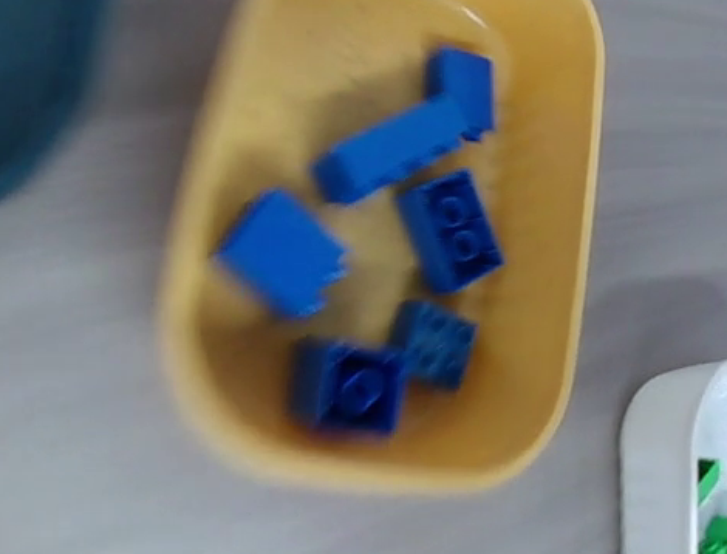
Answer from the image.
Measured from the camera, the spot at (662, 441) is 318 mm away.
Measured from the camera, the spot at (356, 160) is 257 mm away.
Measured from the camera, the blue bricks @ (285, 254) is 239 mm away.
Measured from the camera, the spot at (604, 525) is 351 mm away.
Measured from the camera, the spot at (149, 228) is 251 mm away.
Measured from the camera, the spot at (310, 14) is 285 mm away.
